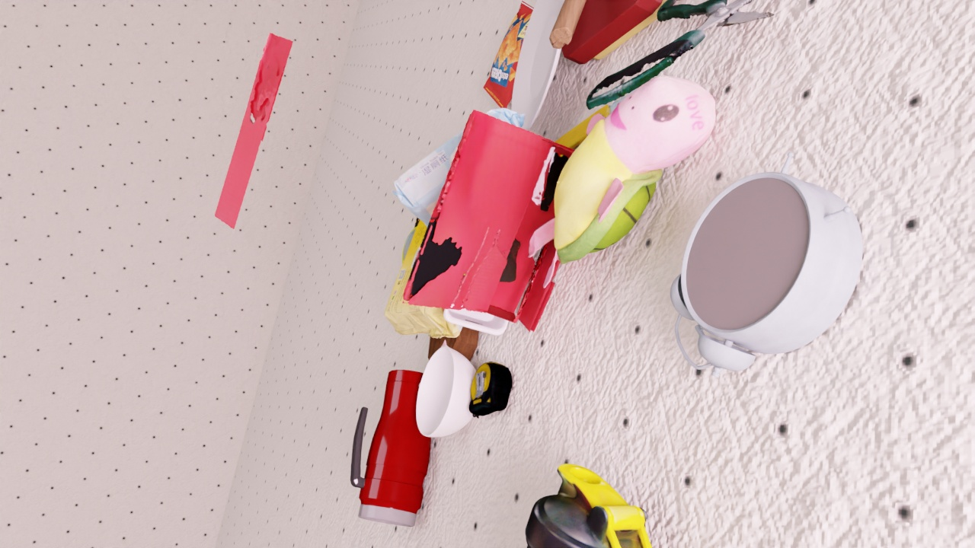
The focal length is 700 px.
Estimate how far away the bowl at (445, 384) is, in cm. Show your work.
Edges: (444, 342), (439, 437)
True size parallel to the image plane ≈ 12.2 cm
Size in pixels = √((444 − 439)² + (437 − 342)²) = 95 px
Distance from the camera = focal length × true size / size in pixels = 700 × 12.2 / 95 = 89.9 cm
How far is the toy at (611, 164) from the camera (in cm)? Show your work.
Edges: (708, 91), (550, 277)
True size parallel to the image plane ≈ 23.1 cm
Size in pixels = √((708 − 550)² + (277 − 91)²) = 244 px
Distance from the camera = focal length × true size / size in pixels = 700 × 23.1 / 244 = 66.3 cm
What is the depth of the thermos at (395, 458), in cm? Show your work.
Edges: (401, 369), (382, 522)
True size parallel to the image plane ≈ 21.1 cm
Size in pixels = √((401 − 382)² + (522 − 369)²) = 154 px
Distance from the camera = focal length × true size / size in pixels = 700 × 21.1 / 154 = 95.9 cm
